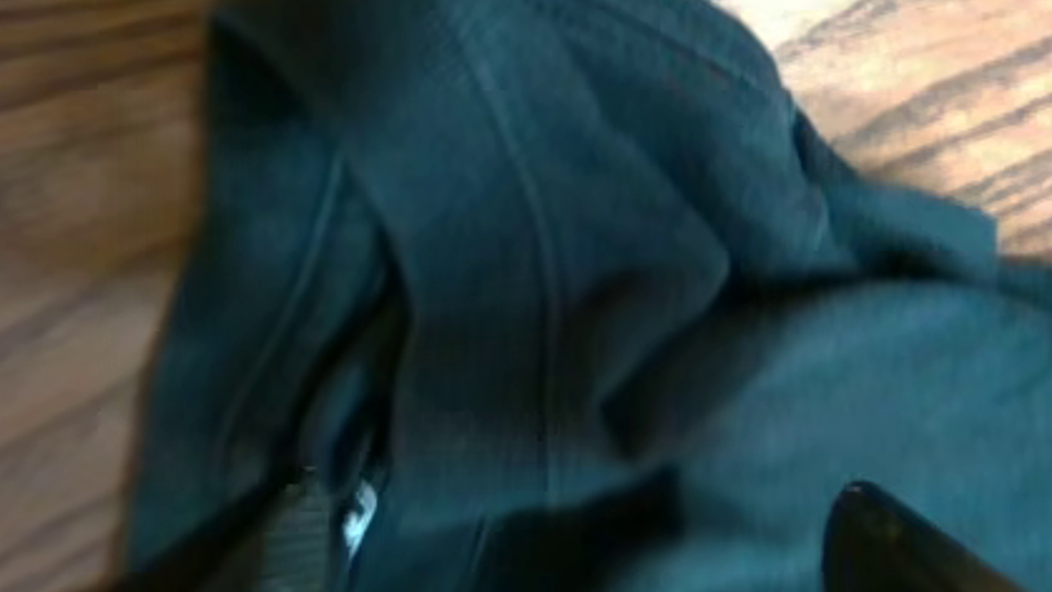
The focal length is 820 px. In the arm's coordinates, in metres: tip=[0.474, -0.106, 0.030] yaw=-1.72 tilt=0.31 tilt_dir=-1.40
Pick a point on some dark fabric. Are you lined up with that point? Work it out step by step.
Dark fabric: at (566, 307)
Going straight down, the gripper lands at: (527, 400)
Offset right in the picture ≈ 0.006 m
Offset up in the picture ≈ 0.013 m
Picture right, in the arm's axes = (cos(yaw), sin(yaw)) = (cos(-1.72), sin(-1.72)) = (-0.149, -0.989)
Picture up, in the arm's axes = (-sin(yaw), cos(yaw)) = (0.989, -0.149)
Move = offset right × picture right + offset up × picture up = 0.006 × (-0.149, -0.989) + 0.013 × (0.989, -0.149) = (0.012, -0.008) m
Target = tip + move = (0.474, -0.106) + (0.012, -0.008) = (0.486, -0.114) m
Length of the move = √(0.012² + (-0.008)²) = 0.014 m
Lined up (within 0.02 m)? 0.014 < 0.02, so yes
